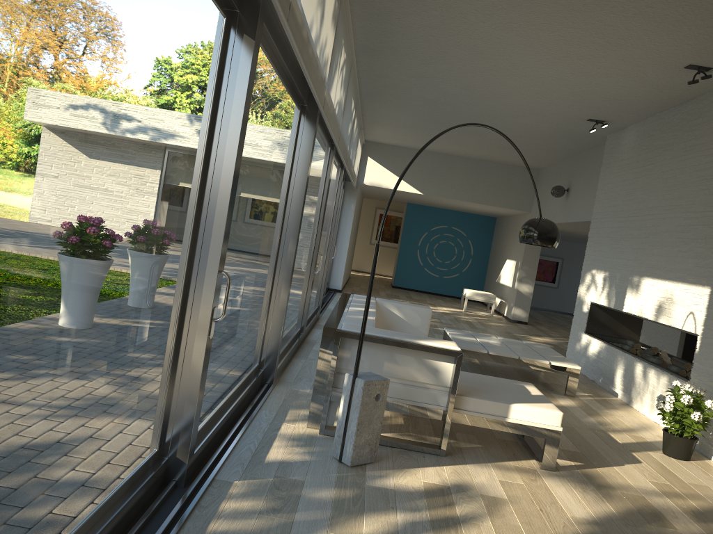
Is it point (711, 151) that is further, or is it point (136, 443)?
point (711, 151)

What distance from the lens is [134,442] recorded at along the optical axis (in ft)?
7.90

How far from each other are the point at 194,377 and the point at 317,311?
18.3ft

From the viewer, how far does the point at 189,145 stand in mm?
2458

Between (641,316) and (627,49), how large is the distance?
2689mm

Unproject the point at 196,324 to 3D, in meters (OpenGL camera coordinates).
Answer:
(-0.71, -0.29, -2.74)

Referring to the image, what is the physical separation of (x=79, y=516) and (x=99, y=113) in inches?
50.6

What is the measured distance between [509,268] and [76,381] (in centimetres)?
1210

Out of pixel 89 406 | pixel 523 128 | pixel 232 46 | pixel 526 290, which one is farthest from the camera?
pixel 526 290

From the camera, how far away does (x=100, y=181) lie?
1.74 meters

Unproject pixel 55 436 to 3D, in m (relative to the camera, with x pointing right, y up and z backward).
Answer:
(-0.84, -0.50, -1.73)

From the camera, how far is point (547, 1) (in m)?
4.29

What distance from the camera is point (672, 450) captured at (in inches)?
178

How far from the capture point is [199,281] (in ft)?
8.95

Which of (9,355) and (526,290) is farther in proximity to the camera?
(526,290)

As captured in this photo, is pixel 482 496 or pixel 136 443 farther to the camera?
pixel 482 496

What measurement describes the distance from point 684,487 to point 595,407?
1.89 m

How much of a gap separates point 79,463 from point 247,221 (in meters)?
1.69

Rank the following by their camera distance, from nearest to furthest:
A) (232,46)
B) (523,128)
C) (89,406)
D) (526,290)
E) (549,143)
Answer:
(89,406) < (232,46) < (523,128) < (549,143) < (526,290)

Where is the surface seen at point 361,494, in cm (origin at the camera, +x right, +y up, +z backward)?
(2, -114, -299)

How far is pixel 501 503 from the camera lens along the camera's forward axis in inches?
124

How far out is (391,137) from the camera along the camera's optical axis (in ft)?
36.8

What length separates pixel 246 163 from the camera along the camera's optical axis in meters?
3.11
